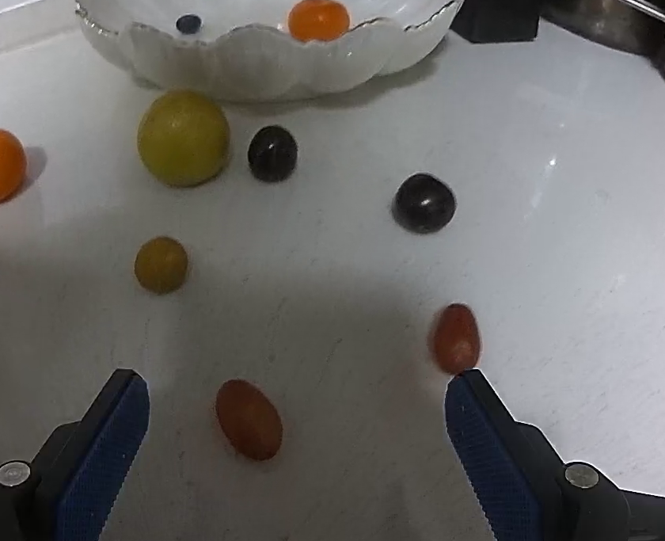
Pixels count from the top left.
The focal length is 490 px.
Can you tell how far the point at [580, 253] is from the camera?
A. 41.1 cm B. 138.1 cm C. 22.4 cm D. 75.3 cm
C
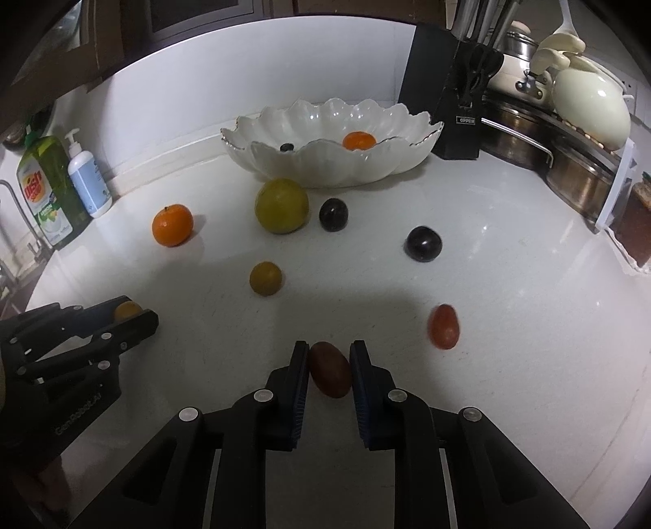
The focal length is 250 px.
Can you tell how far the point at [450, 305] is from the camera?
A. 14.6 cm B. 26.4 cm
A
